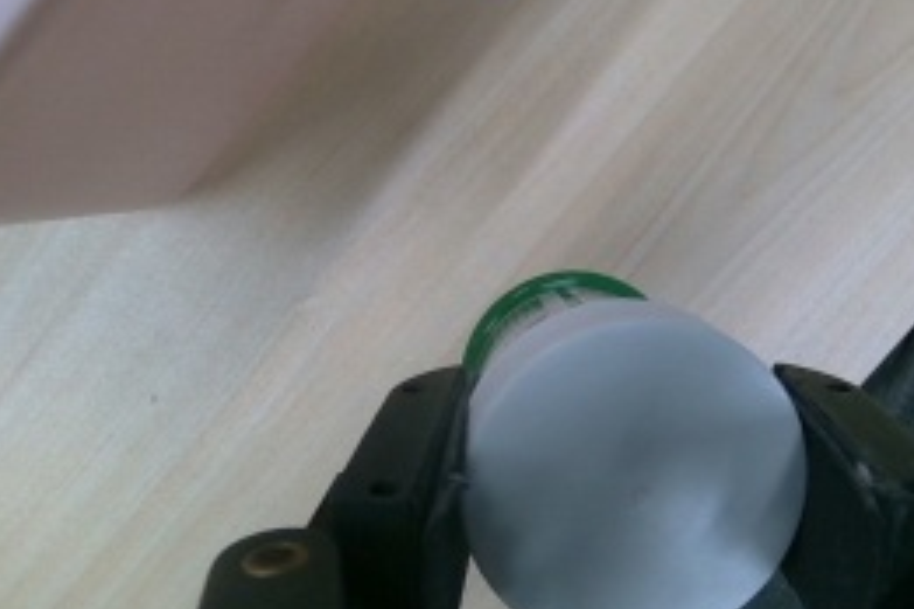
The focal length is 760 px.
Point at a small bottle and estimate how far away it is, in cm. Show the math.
Position in the image: (635, 439)
Edges: (468, 457), (804, 465)
Span in pixels = √((804 - 468)² + (465 - 457)²) = 336 px
Physical span ≈ 4.0 cm
Depth = focal length × physical span / span in pixels = 760 × 4.0 / 336 = 9.0 cm
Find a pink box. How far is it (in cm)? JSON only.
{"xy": [33, 89], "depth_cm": 8.4}
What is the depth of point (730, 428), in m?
0.09
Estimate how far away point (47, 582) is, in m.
0.21
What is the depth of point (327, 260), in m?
0.20
